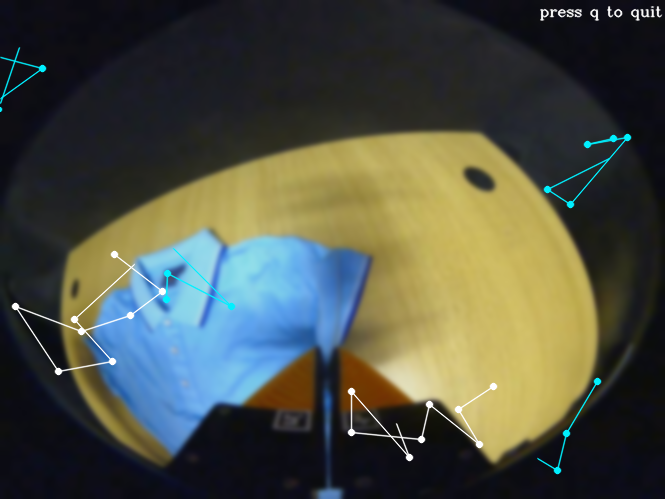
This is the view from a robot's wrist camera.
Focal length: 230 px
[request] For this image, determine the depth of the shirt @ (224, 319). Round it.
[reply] 19 cm
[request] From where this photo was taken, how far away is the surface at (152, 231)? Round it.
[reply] 27 cm
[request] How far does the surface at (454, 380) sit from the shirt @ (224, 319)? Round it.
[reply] 23 cm
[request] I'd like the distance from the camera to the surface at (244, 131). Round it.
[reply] 25 cm
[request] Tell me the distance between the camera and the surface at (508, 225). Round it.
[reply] 22 cm
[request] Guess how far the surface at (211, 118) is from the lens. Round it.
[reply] 21 cm
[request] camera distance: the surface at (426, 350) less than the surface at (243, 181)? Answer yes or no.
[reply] yes
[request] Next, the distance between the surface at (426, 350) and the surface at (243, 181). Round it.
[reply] 32 cm
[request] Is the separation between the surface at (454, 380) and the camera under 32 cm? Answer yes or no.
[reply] yes
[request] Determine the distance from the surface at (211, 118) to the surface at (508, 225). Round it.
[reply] 41 cm
